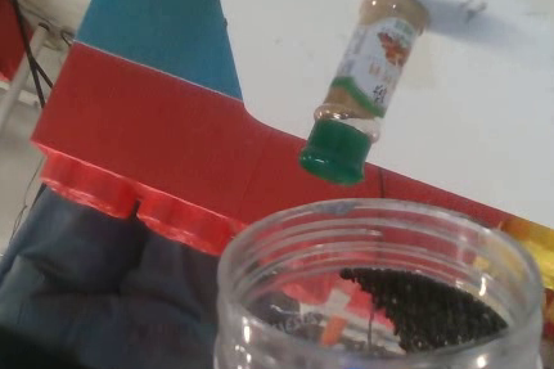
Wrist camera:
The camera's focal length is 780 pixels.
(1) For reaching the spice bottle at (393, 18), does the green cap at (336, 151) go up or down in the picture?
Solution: up
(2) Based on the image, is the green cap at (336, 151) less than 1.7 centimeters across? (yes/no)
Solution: no
